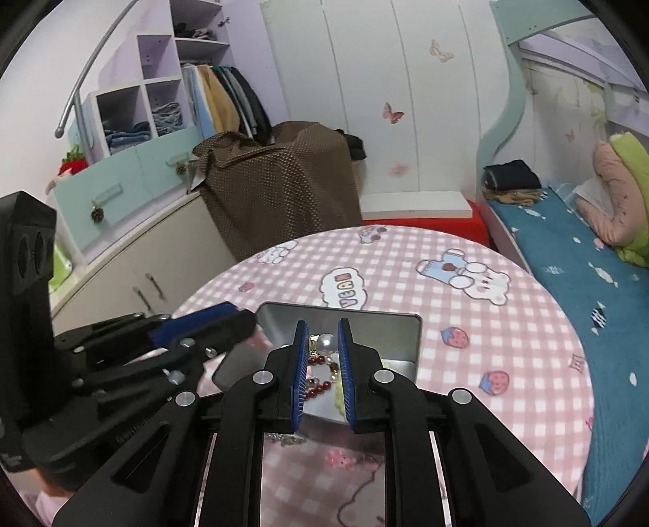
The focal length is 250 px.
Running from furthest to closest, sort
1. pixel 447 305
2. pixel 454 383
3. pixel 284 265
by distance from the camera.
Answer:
pixel 284 265 > pixel 447 305 > pixel 454 383

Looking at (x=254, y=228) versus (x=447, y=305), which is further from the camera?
(x=254, y=228)

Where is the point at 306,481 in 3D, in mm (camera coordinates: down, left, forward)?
(166, 11, 144)

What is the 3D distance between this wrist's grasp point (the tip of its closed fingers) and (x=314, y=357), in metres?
0.13

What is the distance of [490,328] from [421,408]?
22.1 cm

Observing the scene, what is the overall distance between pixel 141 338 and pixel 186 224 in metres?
0.89

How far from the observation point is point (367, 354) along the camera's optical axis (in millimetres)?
96

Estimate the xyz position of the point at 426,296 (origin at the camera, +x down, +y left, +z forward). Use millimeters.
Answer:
(33, -128, 284)

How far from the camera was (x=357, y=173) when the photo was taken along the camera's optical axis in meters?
1.49

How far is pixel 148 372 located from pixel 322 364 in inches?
7.18

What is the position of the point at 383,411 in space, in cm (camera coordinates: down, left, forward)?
(4.5, -2.0, 6.8)

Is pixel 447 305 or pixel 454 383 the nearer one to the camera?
pixel 454 383

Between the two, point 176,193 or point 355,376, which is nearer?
point 355,376

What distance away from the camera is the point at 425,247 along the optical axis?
0.37m

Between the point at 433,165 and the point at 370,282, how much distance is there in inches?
52.00

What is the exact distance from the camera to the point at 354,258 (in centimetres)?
38.6

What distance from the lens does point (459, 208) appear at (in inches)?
45.35

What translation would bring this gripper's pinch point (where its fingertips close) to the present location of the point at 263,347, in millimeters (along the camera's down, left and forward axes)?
(16, 40, 31)

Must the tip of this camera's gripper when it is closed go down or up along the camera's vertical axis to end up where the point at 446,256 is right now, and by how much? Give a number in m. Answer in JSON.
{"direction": "up", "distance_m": 0.055}

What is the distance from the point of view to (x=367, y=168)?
4.742 feet

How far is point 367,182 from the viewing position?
1505mm

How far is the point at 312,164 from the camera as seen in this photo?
0.85 meters

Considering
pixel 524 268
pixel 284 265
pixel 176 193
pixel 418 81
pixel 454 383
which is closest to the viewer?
pixel 454 383

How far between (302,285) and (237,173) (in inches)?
27.55

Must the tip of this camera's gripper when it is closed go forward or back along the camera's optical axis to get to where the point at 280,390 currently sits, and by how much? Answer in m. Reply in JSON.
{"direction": "back", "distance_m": 0.053}

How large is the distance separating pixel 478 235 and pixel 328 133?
0.90 m

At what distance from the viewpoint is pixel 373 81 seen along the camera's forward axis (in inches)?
43.39
